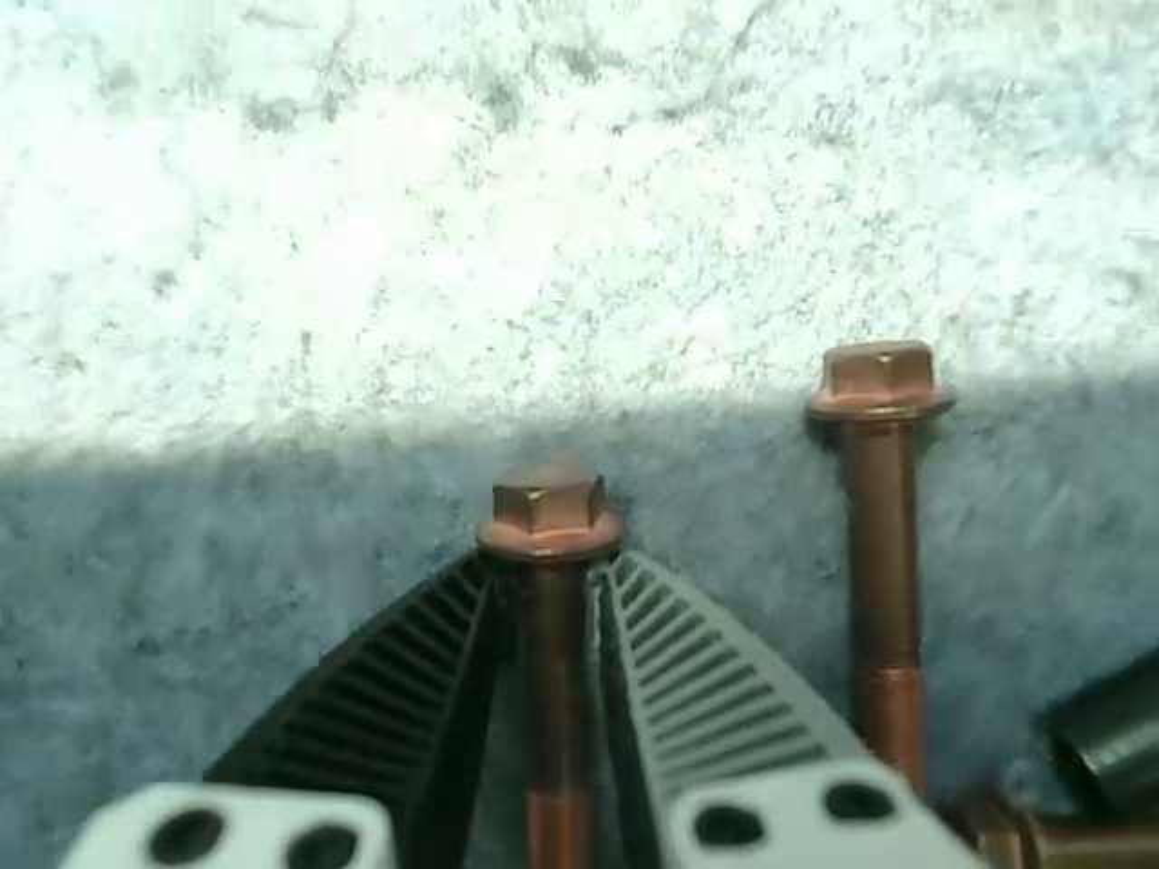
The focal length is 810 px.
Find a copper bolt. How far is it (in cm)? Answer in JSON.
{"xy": [875, 390], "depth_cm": 11.3}
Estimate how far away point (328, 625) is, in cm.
13.2
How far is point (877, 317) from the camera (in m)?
0.128
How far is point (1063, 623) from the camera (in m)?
0.131
